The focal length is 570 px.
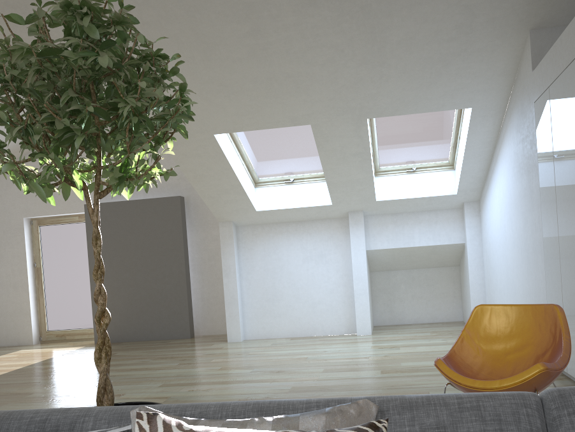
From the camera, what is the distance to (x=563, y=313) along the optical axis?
3.01 meters

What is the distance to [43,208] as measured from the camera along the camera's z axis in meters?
9.78

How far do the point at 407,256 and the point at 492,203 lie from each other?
1.79 metres

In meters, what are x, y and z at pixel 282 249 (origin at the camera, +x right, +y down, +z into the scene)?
(-0.07, 0.48, 8.13)

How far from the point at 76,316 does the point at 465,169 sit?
6.86 metres

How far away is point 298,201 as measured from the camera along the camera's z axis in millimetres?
7734

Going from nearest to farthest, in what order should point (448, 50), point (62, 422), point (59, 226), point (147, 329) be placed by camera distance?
point (62, 422) < point (448, 50) < point (147, 329) < point (59, 226)

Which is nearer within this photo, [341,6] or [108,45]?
[108,45]

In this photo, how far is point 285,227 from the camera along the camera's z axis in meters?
8.14

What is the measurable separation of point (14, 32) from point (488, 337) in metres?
4.40

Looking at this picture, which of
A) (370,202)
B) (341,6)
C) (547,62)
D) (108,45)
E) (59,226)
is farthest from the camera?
(59,226)

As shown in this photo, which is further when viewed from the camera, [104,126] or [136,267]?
[136,267]

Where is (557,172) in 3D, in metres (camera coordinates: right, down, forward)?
(2.01, -0.32, 4.16)

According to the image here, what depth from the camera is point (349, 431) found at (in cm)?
112

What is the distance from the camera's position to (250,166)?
24.5 ft

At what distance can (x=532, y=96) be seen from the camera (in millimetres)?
4771

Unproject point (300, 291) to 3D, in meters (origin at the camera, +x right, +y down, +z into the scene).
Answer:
(0.19, 1.08, 8.04)

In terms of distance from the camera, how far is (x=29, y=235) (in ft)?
32.5

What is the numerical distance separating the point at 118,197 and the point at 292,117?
4655 mm

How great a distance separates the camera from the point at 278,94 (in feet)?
18.3

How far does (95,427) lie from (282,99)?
4.51 m

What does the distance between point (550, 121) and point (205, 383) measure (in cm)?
368

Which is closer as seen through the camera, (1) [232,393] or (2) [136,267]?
(1) [232,393]
